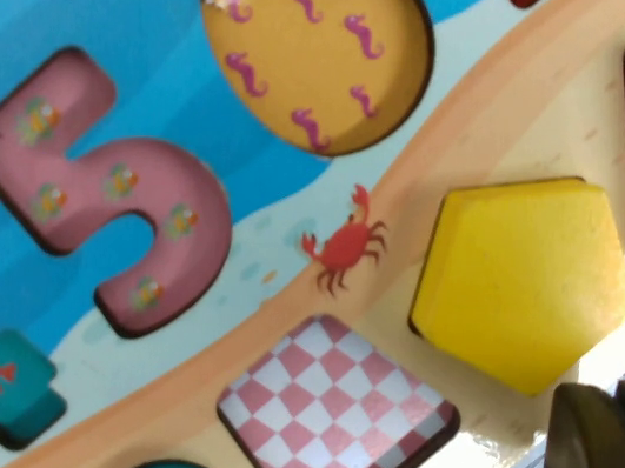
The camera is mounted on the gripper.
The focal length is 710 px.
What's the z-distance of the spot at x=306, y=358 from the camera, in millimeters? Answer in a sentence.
The camera sees the spot at x=306, y=358 at a depth of 119 mm.
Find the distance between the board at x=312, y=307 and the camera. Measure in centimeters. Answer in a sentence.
The z-distance from the camera to the board at x=312, y=307 is 11.3 cm.
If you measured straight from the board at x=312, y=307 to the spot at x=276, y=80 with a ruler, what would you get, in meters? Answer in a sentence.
Taking depth into account, the board at x=312, y=307 and the spot at x=276, y=80 are 0.035 m apart.
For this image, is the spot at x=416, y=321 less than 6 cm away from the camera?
No
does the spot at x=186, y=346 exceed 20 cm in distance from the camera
No
